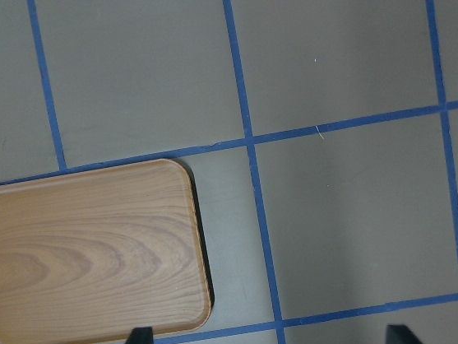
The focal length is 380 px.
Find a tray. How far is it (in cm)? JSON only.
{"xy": [85, 257], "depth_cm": 49.9}
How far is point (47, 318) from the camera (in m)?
0.507
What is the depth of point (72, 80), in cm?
48.4
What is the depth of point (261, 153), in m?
0.484
